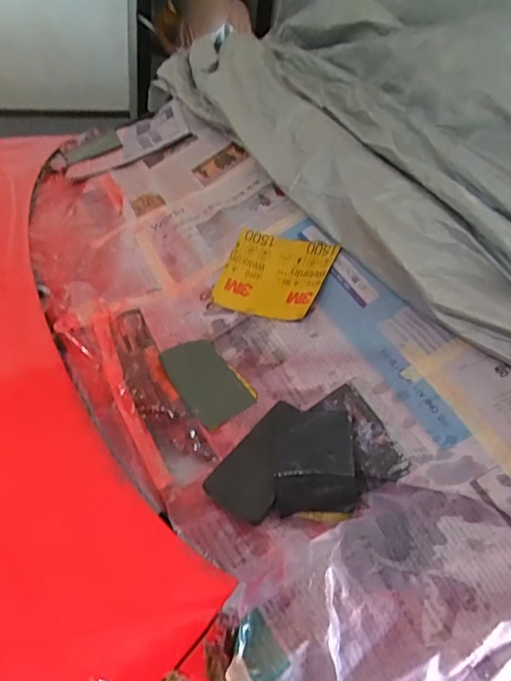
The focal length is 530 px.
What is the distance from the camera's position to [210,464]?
0.560 meters

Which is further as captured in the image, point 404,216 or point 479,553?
point 404,216

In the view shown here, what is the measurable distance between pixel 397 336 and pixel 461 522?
0.196m

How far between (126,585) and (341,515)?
204 mm

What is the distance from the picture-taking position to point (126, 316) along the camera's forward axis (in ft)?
2.217

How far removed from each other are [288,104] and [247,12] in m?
1.941

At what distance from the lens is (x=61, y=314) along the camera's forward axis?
706mm

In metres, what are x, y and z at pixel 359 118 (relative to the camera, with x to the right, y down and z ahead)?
(0.146, -0.310, 0.747)

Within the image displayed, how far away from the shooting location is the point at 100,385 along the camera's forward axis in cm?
61.6

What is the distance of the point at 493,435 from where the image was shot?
48.9 centimetres

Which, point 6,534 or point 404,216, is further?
point 404,216

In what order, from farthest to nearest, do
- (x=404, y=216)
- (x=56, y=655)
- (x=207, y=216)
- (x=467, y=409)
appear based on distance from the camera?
1. (x=207, y=216)
2. (x=404, y=216)
3. (x=467, y=409)
4. (x=56, y=655)

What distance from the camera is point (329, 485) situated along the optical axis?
0.497 meters

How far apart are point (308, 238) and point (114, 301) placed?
26.8 centimetres

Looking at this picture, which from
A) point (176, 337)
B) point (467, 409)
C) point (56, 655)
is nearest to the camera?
point (56, 655)

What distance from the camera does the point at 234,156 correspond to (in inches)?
35.32

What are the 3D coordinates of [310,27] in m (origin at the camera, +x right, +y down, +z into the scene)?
(0.110, -0.628, 1.073)

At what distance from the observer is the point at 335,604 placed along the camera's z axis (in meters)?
0.458

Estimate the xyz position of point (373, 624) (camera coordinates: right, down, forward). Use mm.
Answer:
(102, 245, 460)

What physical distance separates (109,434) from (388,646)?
1.102 ft

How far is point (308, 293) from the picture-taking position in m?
0.641

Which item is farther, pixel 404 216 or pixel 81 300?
pixel 81 300

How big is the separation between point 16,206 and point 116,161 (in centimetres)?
20.9
